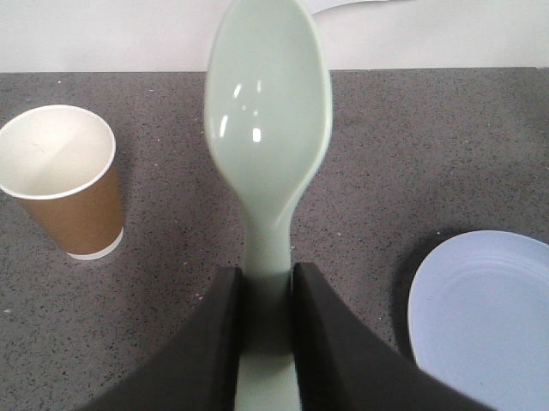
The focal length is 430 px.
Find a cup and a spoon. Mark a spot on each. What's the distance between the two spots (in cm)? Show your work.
Cup: pixel (57, 149), depth: about 36.6 cm
Spoon: pixel (268, 106), depth: about 13.4 cm
Offset in the image plane: about 17.8 cm
Depth offset = 36.6 - 13.4 = 23.2 cm
Distance = sqrt(offset in the image plane^2 + depth offset^2) = sqrt(17.8^2 + 23.2^2) = 29.2 cm
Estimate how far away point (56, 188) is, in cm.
37.1
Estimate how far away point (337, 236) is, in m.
0.452
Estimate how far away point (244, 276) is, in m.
0.117
